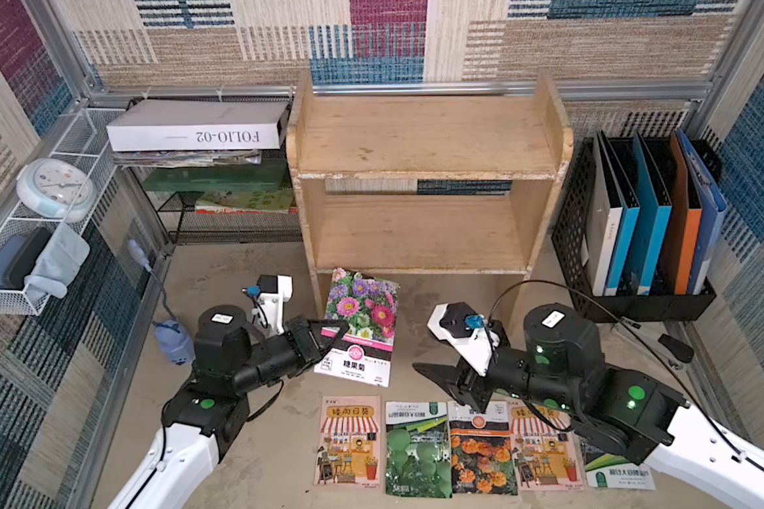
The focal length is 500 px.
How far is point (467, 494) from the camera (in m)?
0.84
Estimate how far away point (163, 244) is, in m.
1.24
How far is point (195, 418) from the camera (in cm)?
56.4
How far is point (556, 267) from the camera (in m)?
1.18
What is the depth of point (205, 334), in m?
0.58
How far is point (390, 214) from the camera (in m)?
0.97
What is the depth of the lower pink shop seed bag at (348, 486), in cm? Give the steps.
Opposite edges: (314, 485), (381, 487)
Real size ≈ 11.6 cm
Apparent size = √((381 − 314)² + (487 − 485)²) = 67 px
Depth = focal length × real size / apparent size = 500 × 11.6 / 67 = 86.6 cm
